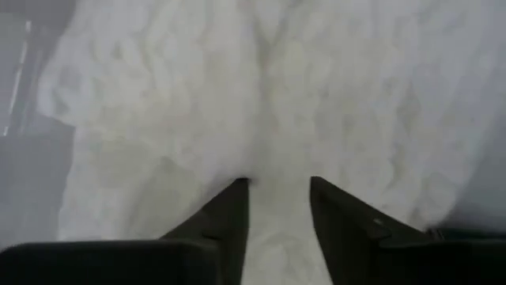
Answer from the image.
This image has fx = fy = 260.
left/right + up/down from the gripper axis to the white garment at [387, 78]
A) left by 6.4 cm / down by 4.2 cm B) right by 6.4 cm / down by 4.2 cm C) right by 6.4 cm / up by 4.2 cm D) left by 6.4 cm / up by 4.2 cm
C
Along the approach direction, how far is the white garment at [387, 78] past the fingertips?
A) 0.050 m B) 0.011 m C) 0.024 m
A
